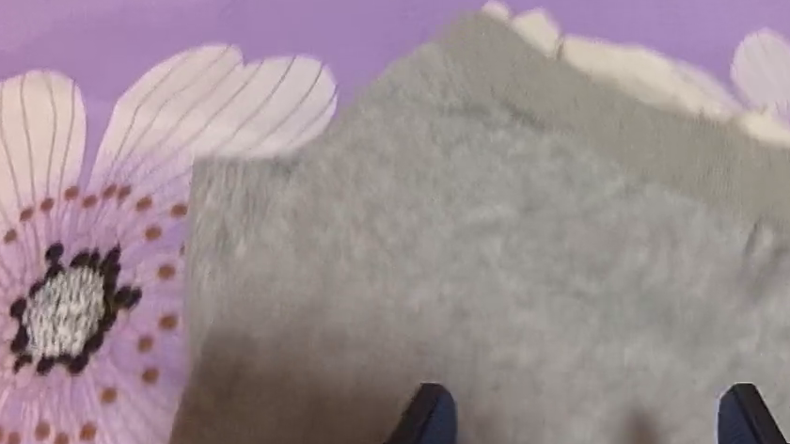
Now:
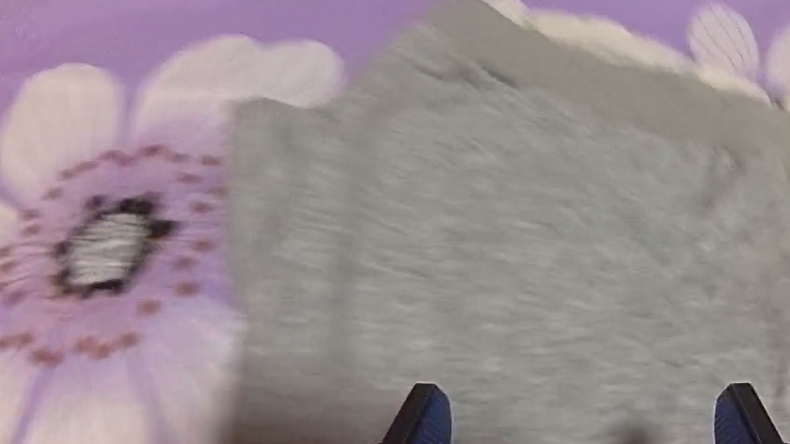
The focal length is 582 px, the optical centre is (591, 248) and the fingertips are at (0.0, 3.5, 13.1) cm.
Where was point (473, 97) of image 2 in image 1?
[485, 139]
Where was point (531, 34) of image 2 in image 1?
[559, 64]
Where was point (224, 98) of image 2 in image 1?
[198, 130]
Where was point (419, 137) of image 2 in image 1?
[421, 185]
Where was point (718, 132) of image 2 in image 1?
[762, 197]
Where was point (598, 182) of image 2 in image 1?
[621, 251]
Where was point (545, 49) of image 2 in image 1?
[574, 85]
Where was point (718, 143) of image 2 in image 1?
[761, 212]
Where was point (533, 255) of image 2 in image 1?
[545, 345]
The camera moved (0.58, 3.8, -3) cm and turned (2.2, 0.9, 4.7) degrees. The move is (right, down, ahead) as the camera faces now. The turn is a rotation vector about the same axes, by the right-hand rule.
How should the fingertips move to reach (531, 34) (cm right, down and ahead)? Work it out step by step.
In image 1: (559, 64)
Lens distortion: too large to triangulate
Depth by eye ≈ 26.8 cm
Right of the camera ≈ -2.9 cm
Down from the camera ≈ -10.4 cm
Offset = (right, down, depth) - fingertips = (-2.9, -10.4, 26.8) - (0.0, 3.5, 13.1) = (-2.9, -13.9, 13.7) cm
If I closed now, would that point be between the fingertips? no
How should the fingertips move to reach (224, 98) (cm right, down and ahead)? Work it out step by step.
In image 1: (198, 130)
Lens distortion: too large to triangulate
Depth by eye ≈ 20.8 cm
Right of the camera ≈ -15.8 cm
Down from the camera ≈ -6.5 cm
Offset = (right, down, depth) - fingertips = (-15.8, -6.5, 20.8) - (0.0, 3.5, 13.1) = (-15.8, -10.0, 7.7) cm
If I closed now, would that point be between the fingertips? no
